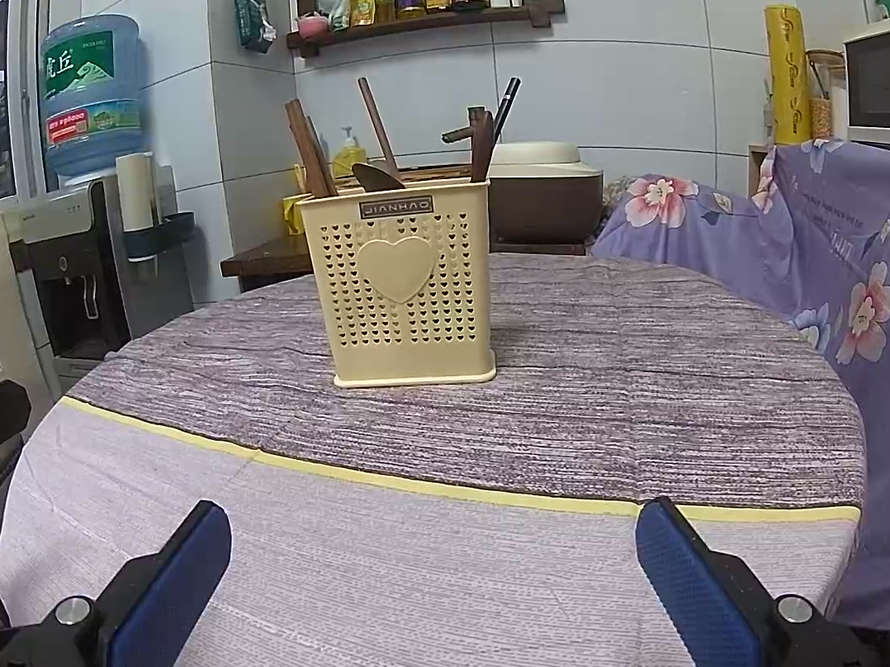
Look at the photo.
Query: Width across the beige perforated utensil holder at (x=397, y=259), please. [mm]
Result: 129
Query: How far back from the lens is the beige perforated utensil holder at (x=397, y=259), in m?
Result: 0.364
